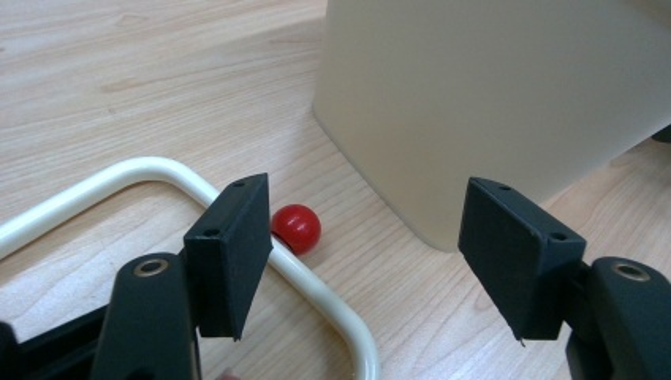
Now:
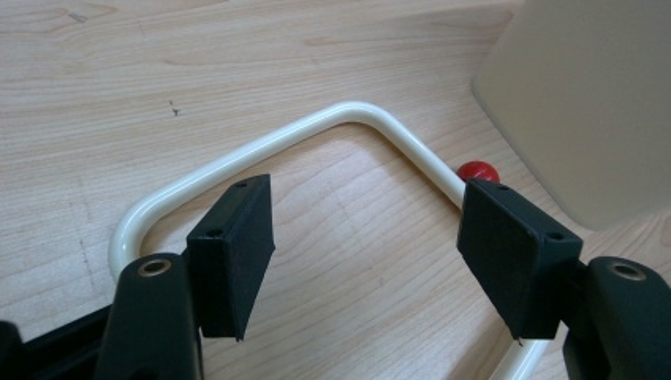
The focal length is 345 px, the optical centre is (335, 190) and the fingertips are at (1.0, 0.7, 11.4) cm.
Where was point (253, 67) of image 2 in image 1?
[25, 131]
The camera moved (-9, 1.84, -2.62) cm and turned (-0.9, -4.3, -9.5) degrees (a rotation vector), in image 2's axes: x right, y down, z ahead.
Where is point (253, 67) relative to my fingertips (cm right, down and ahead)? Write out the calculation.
Same point in image 1: (25, 131)
Lens distortion: small
With the camera's turn undone = (25, 131) rotated by (0.9, 4.3, 9.5) degrees = (81, 84)
Shift in x = 81 - 253 = -172 px
Pixels from centre = 81 - 335 = -254 px
Depth = (focal length * move right - pixels from centre * move ahead) / shift = (345 * (-9) - (-254) * (-2.62)) / (-172) = (-3105 - 665.48) / (-172) = -3770.48 / (-172) = 21.9 cm
Right of the camera = (x - centre x) * depth / focal length = (253 - 335) * 21.9 / 345 = -5.2 cm
Down from the camera = (y - centre y) * depth / focal length = (67 - 190) * 21.9 / 345 = -7.8 cm
From the fingertips = (right, down, depth) - fingertips = (-5.2, -7.8, 21.9) - (1.0, 0.7, 11.4) = (-6.2, -8.5, 10.5) cm
Between the fingers? no
